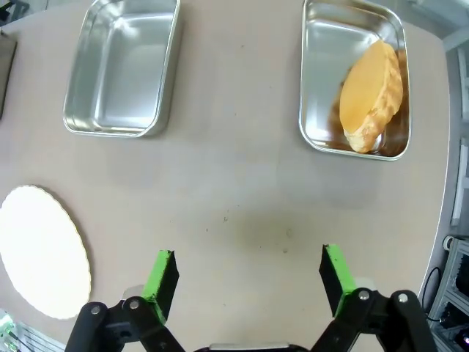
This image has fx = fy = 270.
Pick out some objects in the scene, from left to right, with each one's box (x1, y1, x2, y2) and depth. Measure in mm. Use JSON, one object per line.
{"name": "white round plate", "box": [0, 186, 91, 319], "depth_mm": 326}
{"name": "silver metal tray", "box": [64, 0, 182, 137], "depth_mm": 307}
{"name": "silver metal tray", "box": [299, 0, 411, 161], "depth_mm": 284}
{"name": "orange bread", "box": [339, 40, 403, 153], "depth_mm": 226}

